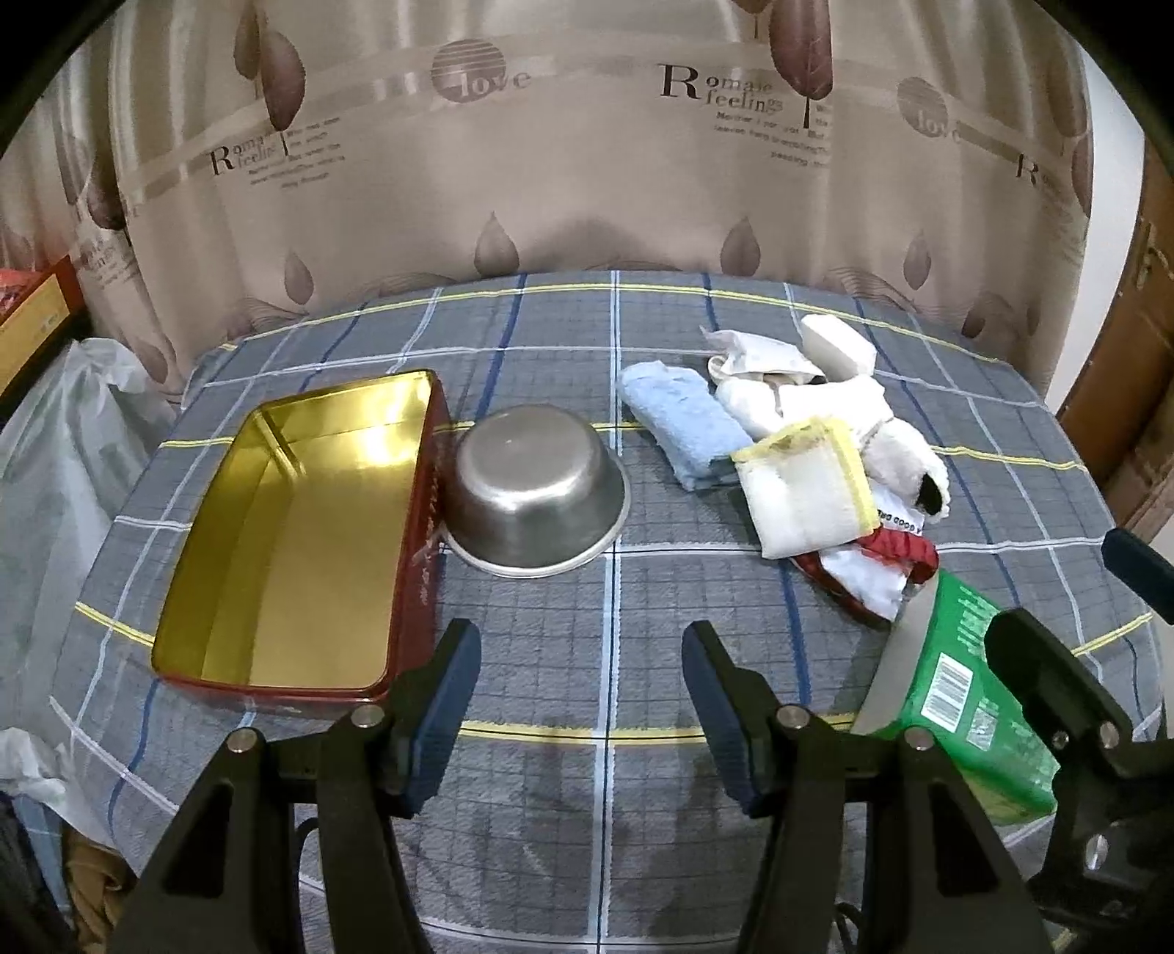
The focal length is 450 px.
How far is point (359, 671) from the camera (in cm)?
21.8
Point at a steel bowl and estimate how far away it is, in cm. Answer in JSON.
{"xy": [536, 494], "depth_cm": 24.3}
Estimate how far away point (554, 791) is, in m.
0.178
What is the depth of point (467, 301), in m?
0.462
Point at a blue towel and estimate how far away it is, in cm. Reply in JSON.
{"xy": [695, 432], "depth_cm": 27.5}
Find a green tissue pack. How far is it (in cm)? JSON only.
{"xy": [935, 680], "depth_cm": 13.9}
